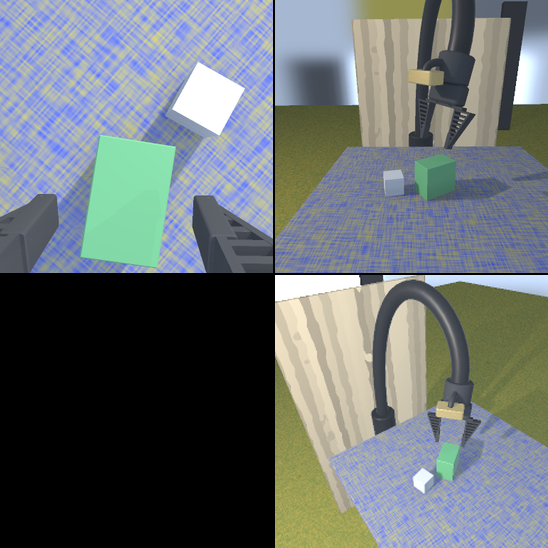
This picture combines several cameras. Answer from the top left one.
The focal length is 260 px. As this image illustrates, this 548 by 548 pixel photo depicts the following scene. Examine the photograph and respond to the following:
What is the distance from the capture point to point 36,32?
23.5 cm

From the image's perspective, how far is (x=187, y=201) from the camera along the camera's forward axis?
0.23 metres

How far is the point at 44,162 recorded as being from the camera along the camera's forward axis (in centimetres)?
23.0

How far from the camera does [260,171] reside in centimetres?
23.4

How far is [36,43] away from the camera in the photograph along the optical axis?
0.768 feet

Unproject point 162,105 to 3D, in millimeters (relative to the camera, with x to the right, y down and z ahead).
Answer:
(24, -27, 234)

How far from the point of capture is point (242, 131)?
235mm

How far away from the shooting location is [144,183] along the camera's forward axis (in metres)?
0.16

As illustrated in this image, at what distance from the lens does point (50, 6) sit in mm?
236

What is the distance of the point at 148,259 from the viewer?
157 millimetres
